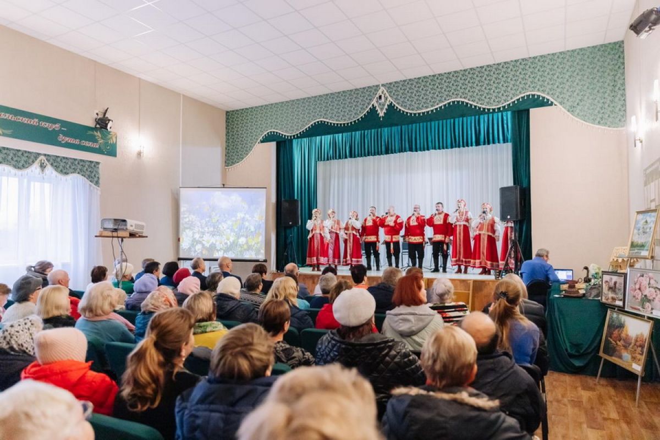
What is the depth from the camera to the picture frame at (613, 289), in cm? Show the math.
Opposite edges: (613, 271), (613, 306)
True size across the view ≈ 31.5 cm
Size in the image = 306 - 271 = 35 px
Focal length ≈ 480 px
Distance = focal length · true size / size in the image = 480 · 31.5 / 35 = 432.0 cm
